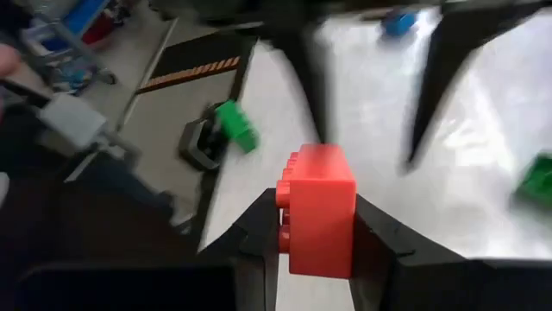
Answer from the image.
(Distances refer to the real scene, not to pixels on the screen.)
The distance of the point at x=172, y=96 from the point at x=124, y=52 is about 4 feet.
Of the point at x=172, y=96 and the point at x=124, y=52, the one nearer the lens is the point at x=172, y=96.
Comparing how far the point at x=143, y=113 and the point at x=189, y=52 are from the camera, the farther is the point at x=189, y=52.
